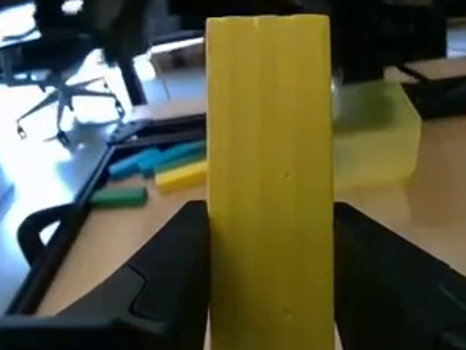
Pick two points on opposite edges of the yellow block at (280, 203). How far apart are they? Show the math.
Real span: about 2.3 cm
Edges: (208, 205), (331, 203)
Span in pixels = sqrt((331 - 208)^2 + (205 - 203)^2) = 123 px
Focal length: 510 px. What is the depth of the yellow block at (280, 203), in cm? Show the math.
Depth = focal length * real span / span in pixels = 510 * 2.3 / 123 = 9.5 cm
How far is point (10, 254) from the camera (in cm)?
217.7
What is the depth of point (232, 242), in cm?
9.6
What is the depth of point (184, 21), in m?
0.23
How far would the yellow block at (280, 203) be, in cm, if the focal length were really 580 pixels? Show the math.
Depth = focal length * real span / span in pixels = 580 * 2.3 / 123 = 10.8 cm
